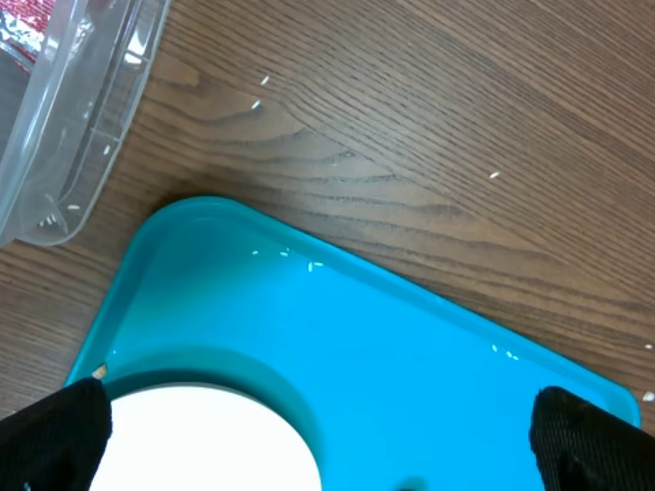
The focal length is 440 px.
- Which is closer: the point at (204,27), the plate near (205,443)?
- The point at (204,27).
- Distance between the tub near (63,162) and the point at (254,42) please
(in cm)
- 12.6 cm.
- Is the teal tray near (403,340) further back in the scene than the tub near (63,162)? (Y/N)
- Y.
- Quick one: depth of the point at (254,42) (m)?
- 0.253 m.
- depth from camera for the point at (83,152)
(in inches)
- 9.6 in.
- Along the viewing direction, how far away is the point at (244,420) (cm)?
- 28.9 cm.
